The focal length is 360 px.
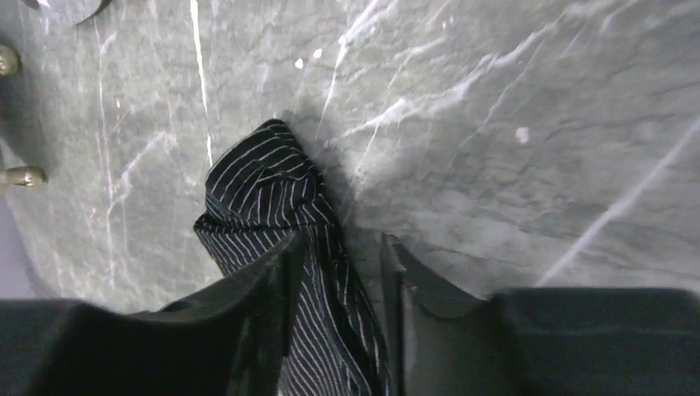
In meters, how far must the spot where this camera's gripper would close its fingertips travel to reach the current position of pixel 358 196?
0.021

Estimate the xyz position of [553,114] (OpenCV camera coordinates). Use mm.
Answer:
(58, -24, 105)

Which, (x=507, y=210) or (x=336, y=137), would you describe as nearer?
(x=507, y=210)

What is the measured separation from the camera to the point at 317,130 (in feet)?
0.516

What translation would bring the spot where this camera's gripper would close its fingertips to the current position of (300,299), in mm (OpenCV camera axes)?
(-21, 30, 21)

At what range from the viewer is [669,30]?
0.284 feet

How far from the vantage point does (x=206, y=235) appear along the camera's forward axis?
188 millimetres

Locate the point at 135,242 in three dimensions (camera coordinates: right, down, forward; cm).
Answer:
(-19.1, 4.0, 30.7)

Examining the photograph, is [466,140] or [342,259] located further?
[342,259]

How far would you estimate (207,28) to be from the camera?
17.6 cm

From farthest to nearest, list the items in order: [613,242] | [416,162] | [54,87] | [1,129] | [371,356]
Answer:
[1,129]
[54,87]
[371,356]
[416,162]
[613,242]

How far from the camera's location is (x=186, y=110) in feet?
0.677

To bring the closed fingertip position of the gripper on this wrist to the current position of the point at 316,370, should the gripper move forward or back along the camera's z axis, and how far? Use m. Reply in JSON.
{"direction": "forward", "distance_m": 0.030}

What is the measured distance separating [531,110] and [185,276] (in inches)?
10.28

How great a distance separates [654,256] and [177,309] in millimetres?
126

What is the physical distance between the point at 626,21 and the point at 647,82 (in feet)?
0.054

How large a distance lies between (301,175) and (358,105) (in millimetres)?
40

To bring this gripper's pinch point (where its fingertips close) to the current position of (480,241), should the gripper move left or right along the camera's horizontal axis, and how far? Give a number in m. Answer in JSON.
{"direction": "right", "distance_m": 0.051}

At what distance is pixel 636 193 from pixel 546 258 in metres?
0.033

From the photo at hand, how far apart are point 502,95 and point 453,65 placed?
19 millimetres

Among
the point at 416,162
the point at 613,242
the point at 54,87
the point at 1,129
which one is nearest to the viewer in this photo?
the point at 613,242

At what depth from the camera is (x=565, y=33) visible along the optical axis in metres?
0.098

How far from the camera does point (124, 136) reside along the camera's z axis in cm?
26.0

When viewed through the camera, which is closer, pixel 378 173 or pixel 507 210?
pixel 507 210

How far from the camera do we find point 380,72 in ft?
0.433

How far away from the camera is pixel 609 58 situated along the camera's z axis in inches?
3.71

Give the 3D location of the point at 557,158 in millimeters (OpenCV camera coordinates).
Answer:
(61, -11, 108)
